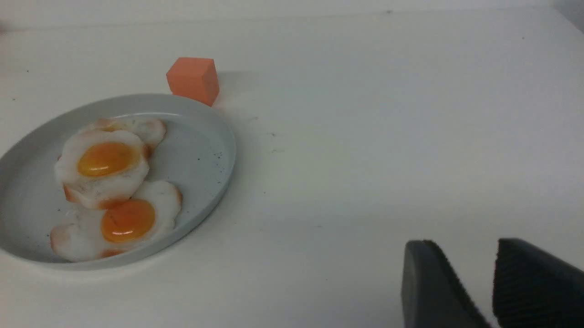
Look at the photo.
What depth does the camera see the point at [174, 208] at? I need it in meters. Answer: 0.298
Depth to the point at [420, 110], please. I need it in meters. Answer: 0.382
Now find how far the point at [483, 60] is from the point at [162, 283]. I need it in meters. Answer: 0.381
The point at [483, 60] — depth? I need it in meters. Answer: 0.439
